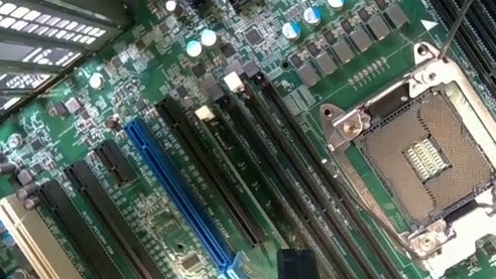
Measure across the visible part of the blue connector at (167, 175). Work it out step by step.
Physical size ≈ 9.1 cm
Edge pixels: (131, 121), (228, 267)
Size in pixels = sqrt((228 - 131)^2 + (267 - 121)^2) = 175 px
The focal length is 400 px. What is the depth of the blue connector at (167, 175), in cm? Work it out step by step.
Distance = focal length * physical size / size in pixels = 400 * 9.1 / 175 = 20.8 cm
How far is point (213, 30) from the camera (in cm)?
20.8
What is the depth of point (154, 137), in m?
0.21
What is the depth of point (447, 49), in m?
0.20
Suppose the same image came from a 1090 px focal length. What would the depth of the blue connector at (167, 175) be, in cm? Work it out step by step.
Distance = focal length * physical size / size in pixels = 1090 * 9.1 / 175 = 56.7 cm
